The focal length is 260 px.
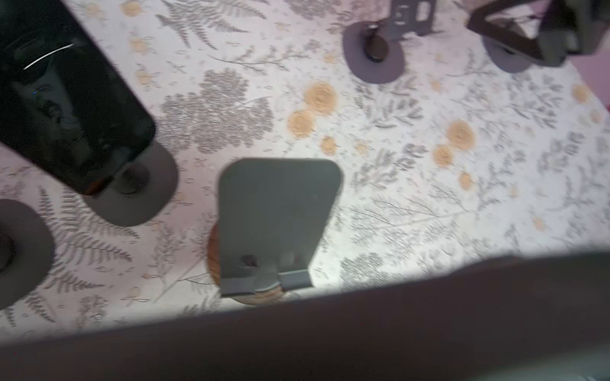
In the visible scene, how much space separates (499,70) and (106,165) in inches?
18.78

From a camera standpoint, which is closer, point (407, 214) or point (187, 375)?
point (187, 375)

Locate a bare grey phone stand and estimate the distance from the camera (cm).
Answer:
(275,219), 14.6 cm

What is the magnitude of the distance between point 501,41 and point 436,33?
0.133m

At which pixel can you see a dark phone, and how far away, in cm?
[57, 82], 13.3 cm

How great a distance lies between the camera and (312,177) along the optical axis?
0.133 meters

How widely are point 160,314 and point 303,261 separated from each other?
0.139 meters

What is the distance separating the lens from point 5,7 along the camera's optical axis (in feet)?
0.360

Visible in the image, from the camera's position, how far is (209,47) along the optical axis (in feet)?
0.941

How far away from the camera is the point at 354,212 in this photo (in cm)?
28.0

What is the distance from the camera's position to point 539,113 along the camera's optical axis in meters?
0.388

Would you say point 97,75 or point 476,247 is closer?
point 97,75

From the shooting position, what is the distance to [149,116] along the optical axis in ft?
0.593

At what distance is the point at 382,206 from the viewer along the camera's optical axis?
0.290 metres

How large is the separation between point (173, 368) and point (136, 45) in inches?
12.24

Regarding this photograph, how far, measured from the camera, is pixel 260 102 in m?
0.285

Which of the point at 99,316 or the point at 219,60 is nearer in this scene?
the point at 99,316

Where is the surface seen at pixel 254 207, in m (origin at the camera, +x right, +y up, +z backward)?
(-0.028, -0.009, -0.137)

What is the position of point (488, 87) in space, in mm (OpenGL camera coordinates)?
(242, 125, -376)
